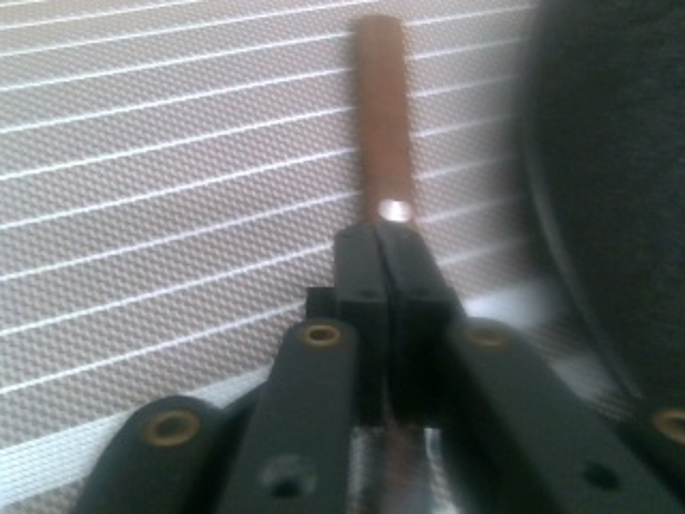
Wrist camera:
The distance separating the surface at [11, 37] and the brown-handled utensil at pixel [384, 118] is roughly 0.11m.
The surface at [581, 172] sits 0.13m from the camera.
Comparing the brown-handled utensil at pixel [384, 118] and the surface at [13, 392], the more distant object is the brown-handled utensil at pixel [384, 118].
The depth at the surface at [50, 238] is 0.11m.
The 3D distance between the surface at [183, 108] and the surface at [309, 238] comes to 0.05m.
The z-distance from the camera to the surface at [309, 238] is 0.12m.
